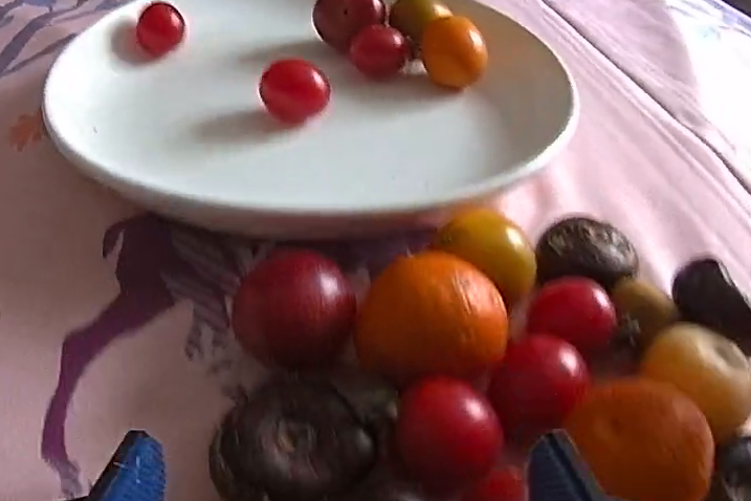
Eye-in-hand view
**Tap the dark red fruit near (292, 306) on its right side, camera view. Does the dark red fruit near (292, 306) end up closer or farther, relative to the yellow-orange tomato near (449, 46)?**
farther

**After a horizontal flip of the picture, which one should I tell a viewer is the rightmost, the yellow-orange tomato near (449, 46) or the dark red fruit near (292, 306)?**
the dark red fruit

**Cutting away the image from the bottom up, is the dark red fruit near (292, 306) gone before the yellow-orange tomato near (449, 46)?**
yes

**If a function returns true when its first argument is nearer the camera, does `check(the yellow-orange tomato near (449, 46), the dark red fruit near (292, 306))` return true?**
no

**Turning the picture 90 degrees anticlockwise into portrait, which half would hold the white plate near (176, 131), the bottom or top?**
bottom

